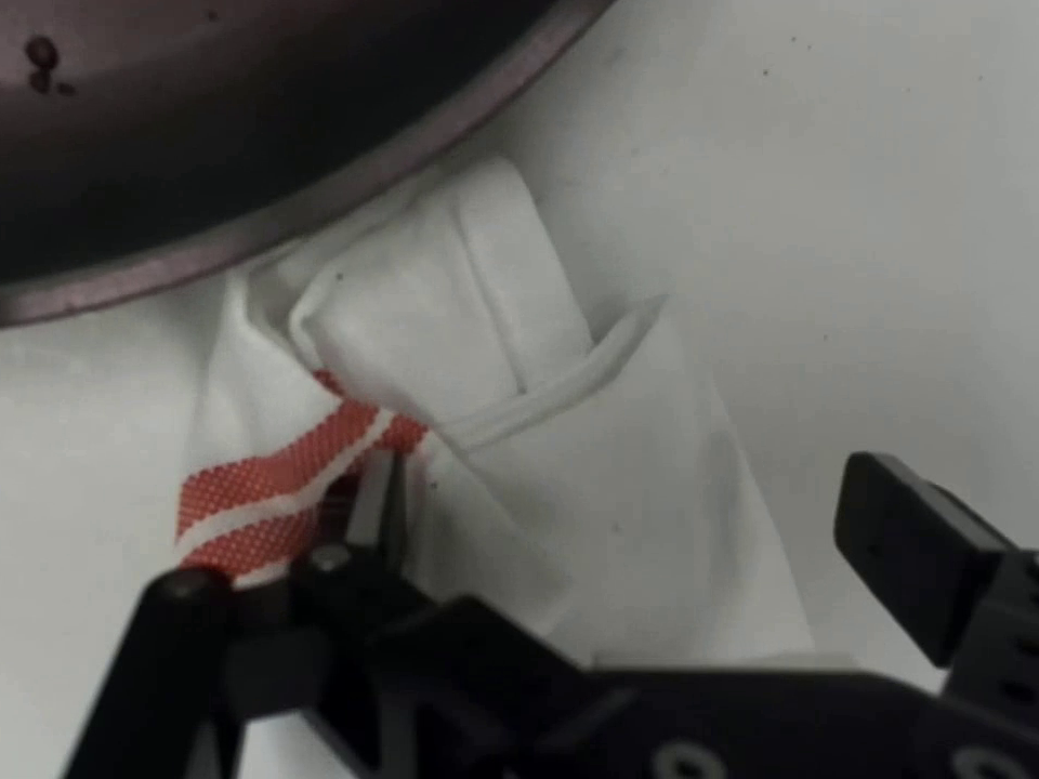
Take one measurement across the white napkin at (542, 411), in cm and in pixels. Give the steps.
Real size ~ 12.3 cm
Opposite edges: (218, 338), (744, 457)
Apparent size = sqrt((744 - 218)**2 + (457 - 338)**2) = 539 px
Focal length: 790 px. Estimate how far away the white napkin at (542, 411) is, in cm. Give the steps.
Distance from the camera = focal length * real size / apparent size = 790 * 12.3 / 539 = 18.0 cm
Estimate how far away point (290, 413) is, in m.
0.160
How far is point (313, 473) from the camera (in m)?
0.158
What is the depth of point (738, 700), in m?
0.092
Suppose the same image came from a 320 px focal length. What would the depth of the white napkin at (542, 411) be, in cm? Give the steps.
Distance from the camera = focal length * real size / apparent size = 320 * 12.3 / 539 = 7.3 cm
